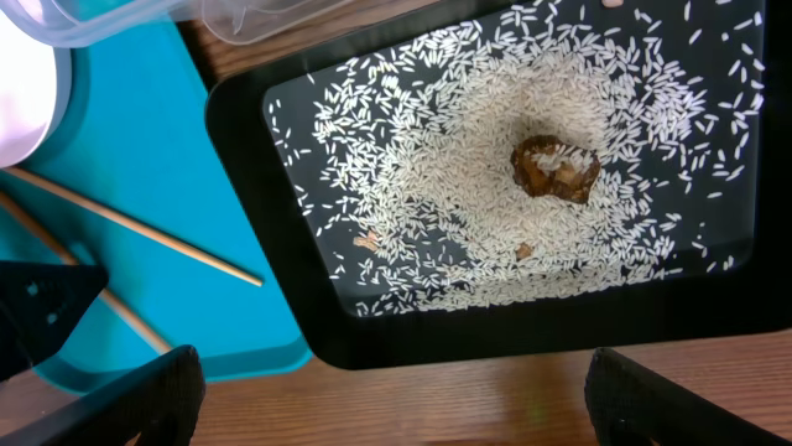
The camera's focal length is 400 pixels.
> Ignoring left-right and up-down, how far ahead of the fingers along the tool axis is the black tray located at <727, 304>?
109 mm
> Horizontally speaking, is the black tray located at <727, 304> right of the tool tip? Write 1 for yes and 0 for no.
1
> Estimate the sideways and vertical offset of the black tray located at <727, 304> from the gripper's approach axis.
right by 183 mm, down by 61 mm
